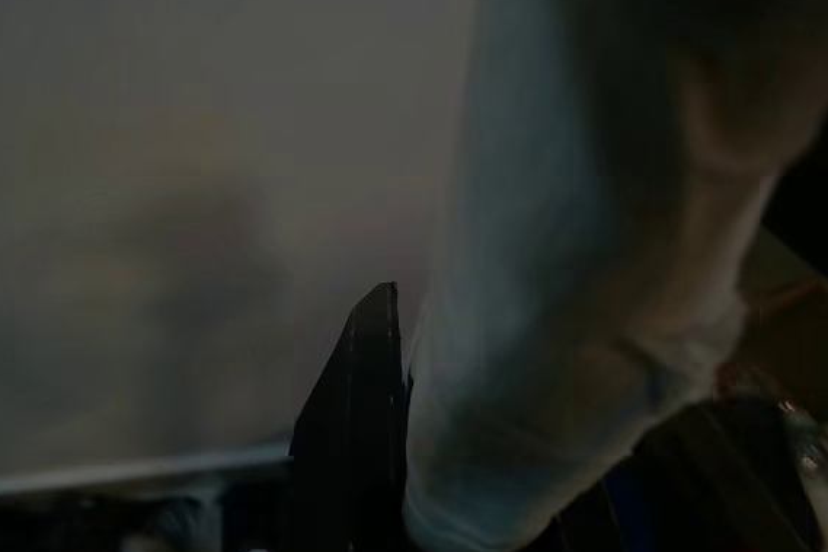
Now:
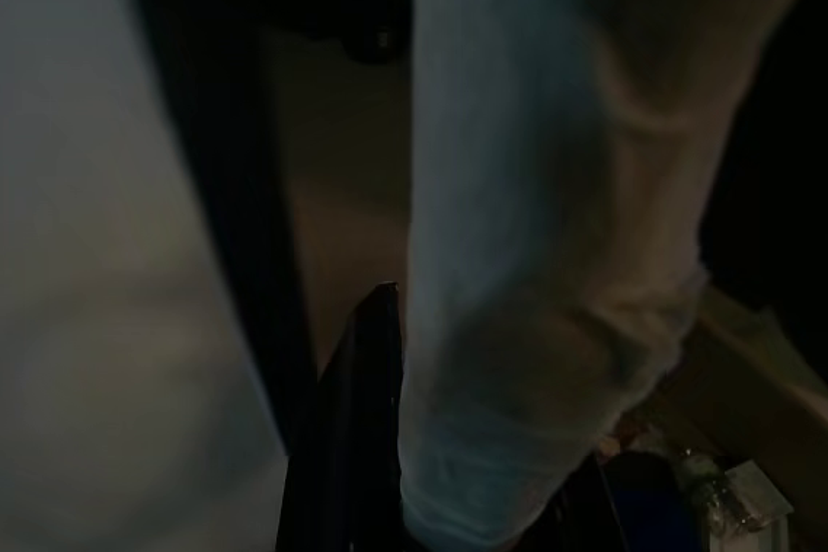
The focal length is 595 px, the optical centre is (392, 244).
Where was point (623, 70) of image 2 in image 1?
on the gripper
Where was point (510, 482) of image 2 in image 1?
on the gripper
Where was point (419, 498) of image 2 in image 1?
on the gripper
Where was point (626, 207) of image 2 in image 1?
on the gripper
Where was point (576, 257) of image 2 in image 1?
on the gripper
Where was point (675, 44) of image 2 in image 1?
on the gripper
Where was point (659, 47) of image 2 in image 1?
on the gripper
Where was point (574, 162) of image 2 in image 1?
on the gripper
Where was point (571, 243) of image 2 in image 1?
on the gripper
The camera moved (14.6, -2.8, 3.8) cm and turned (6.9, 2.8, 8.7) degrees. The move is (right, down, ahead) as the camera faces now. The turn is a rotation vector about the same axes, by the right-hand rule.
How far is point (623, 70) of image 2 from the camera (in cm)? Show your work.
In image 1: it moves with the camera, so can't triangulate
Depth ~ 4.5 cm
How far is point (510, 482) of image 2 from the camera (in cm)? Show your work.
In image 1: it moves with the camera, so can't triangulate
Depth ~ 6.0 cm
